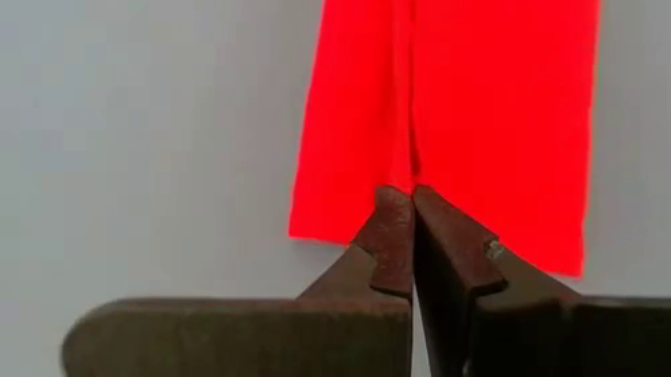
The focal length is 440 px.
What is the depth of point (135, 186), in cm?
18.5
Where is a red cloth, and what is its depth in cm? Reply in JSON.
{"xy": [450, 94], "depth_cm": 18.9}
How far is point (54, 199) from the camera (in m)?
0.182
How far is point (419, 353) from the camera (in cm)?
17.1
